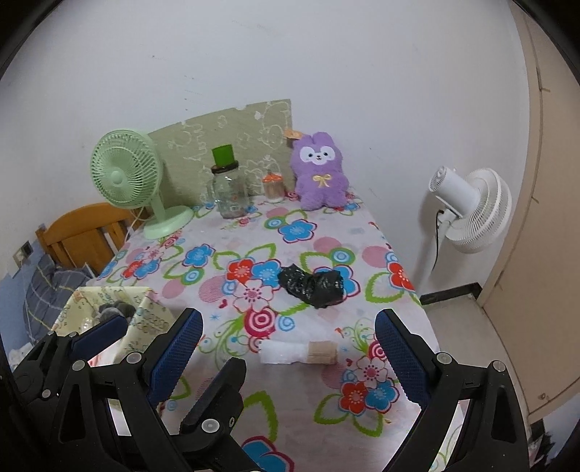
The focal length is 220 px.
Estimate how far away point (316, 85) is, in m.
0.495
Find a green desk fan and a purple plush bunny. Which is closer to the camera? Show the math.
Green desk fan: at (127, 174), depth ≈ 40.0 cm
Purple plush bunny: at (319, 171), depth ≈ 52.3 cm
Comparison: 40.0 < 52.3
Closer to the camera: green desk fan
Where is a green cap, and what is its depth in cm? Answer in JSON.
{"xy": [223, 155], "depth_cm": 49.1}
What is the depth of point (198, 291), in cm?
36.6
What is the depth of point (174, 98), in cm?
49.1
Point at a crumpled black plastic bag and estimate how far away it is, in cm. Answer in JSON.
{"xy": [312, 285], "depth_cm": 31.5}
